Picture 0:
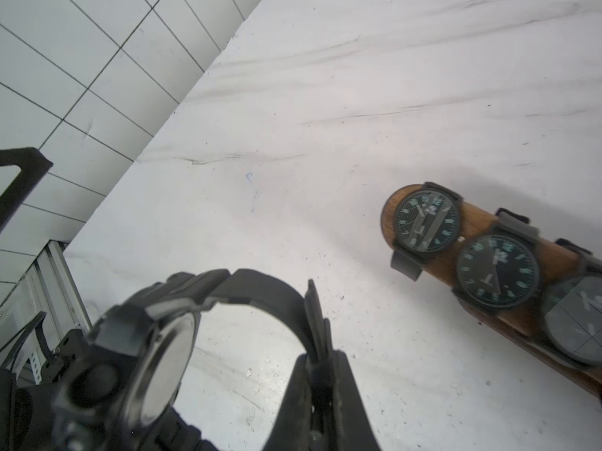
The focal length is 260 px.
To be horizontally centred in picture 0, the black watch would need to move left.
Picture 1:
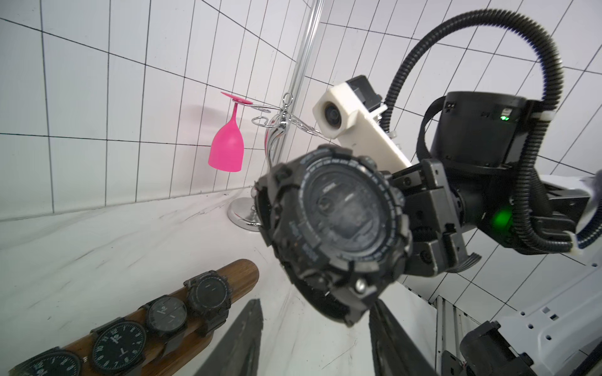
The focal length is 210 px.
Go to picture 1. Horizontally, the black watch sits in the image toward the left.
